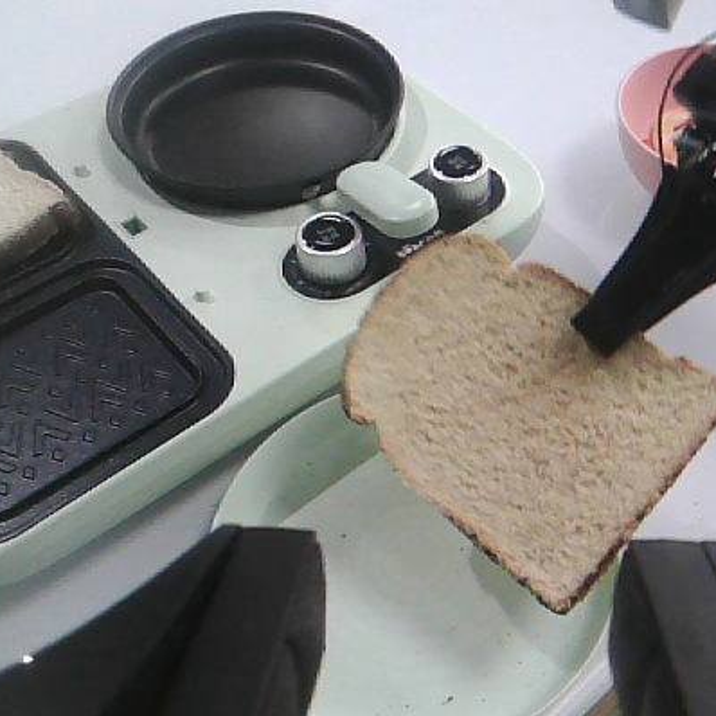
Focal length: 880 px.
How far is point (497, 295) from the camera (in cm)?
33.3
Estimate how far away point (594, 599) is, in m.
0.40
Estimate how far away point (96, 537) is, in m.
0.39
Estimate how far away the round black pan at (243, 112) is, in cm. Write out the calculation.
Real span: about 16.2 cm
Opposite edges: (107, 110), (398, 110)
Apparent span = 398 - 107 = 291 px
Distance from the camera = focal length * real span / apparent span = 880 * 16.2 / 291 = 49.0 cm
